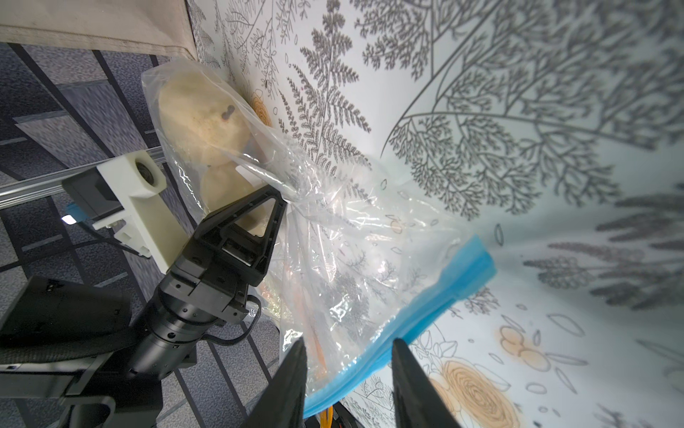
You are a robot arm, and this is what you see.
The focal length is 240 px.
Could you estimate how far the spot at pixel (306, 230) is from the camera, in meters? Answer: 0.222 m
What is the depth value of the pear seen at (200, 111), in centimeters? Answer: 19.3 cm
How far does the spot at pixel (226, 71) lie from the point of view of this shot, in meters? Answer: 0.243 m
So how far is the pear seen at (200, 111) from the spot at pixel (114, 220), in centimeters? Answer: 9.8 cm
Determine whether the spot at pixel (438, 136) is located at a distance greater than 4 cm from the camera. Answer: yes
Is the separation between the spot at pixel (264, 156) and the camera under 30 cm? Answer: yes
